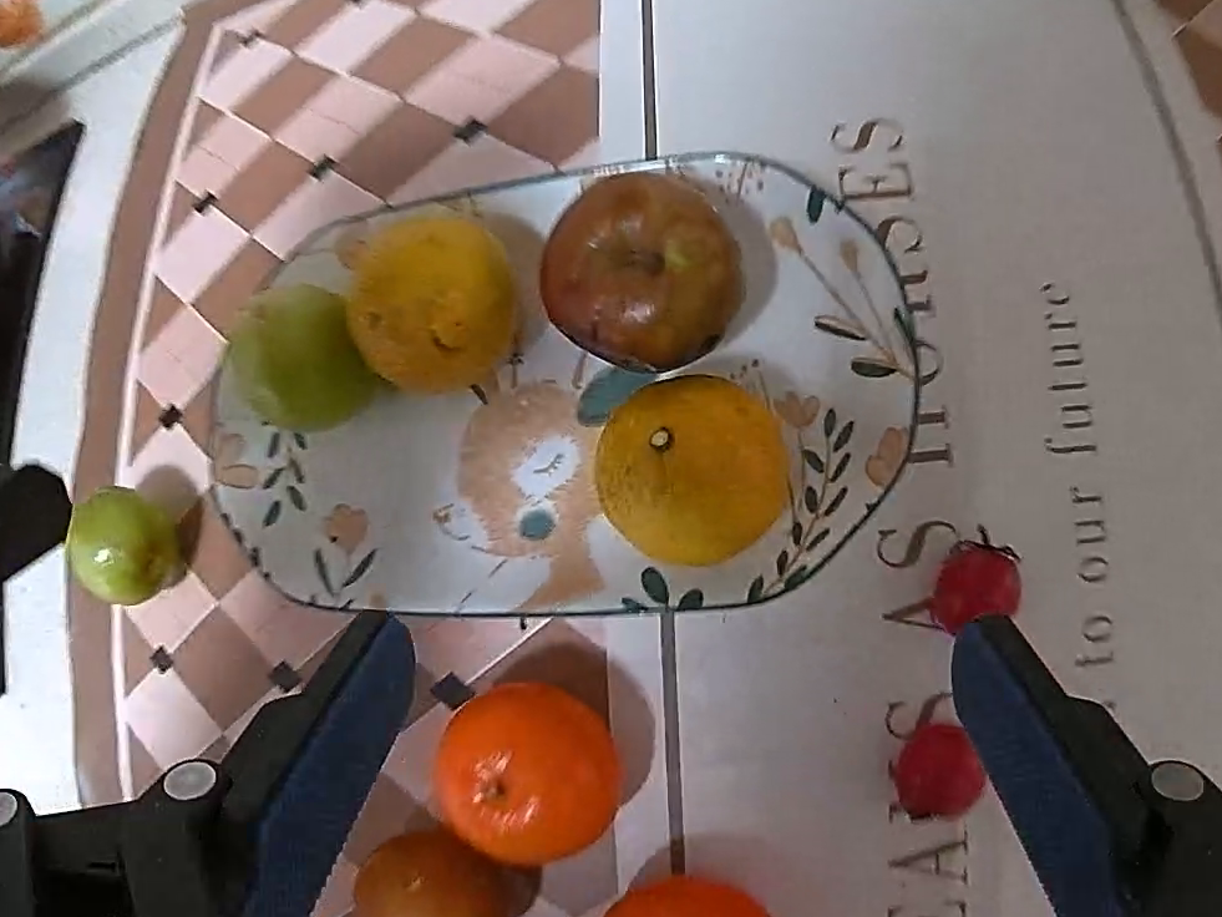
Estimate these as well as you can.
- Suppose someone rolled the small red fruit at (937, 773) directly at the lemon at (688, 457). Would it head toward the left or right of the photo?
- Left
- With x counting up from the image's left edge, would assigning the small red fruit at (937, 773)'s x to the small green fruit at (121, 542) by mistake give an x that is too small or too large?
- Too large
- Would pulling the lemon toward the small green fruit at (121, 542) mean dragging it to the left in the image?
- Yes
